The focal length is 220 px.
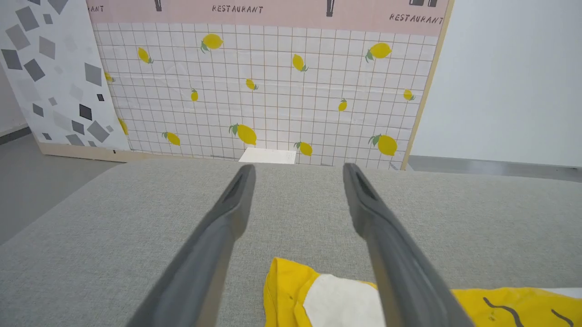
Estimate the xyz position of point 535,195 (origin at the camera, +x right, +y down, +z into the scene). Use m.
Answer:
(0.436, 0.072, 0.368)

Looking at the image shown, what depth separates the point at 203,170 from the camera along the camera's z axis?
41.2 centimetres

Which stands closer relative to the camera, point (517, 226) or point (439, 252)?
point (439, 252)

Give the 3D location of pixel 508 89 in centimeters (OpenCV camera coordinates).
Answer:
(94.9, -28.7, 91.5)

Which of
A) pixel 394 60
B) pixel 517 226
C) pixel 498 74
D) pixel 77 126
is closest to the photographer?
pixel 517 226

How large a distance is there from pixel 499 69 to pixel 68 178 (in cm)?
192.5

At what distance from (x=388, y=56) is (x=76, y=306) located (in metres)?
0.921

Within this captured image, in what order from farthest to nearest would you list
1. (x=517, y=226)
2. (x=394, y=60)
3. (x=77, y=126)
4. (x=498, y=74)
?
(x=77, y=126)
(x=498, y=74)
(x=394, y=60)
(x=517, y=226)

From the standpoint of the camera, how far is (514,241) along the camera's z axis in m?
0.268

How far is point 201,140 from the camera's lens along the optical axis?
0.990 meters

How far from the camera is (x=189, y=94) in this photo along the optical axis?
89.0 centimetres

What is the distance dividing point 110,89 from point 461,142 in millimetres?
1612

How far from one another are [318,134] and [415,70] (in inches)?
16.36

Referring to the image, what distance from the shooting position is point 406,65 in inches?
30.16

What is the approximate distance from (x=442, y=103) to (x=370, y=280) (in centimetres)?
102.6

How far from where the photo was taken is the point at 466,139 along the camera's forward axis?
1.037 m

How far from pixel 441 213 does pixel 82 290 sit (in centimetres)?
43.9

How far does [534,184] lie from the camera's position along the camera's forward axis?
0.411 meters

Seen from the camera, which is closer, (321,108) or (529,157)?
(321,108)

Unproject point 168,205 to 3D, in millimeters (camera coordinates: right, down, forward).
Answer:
(-177, 73, 320)

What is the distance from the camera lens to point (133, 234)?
27.1 cm

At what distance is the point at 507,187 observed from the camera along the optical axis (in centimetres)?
39.3

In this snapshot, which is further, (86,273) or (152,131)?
(152,131)
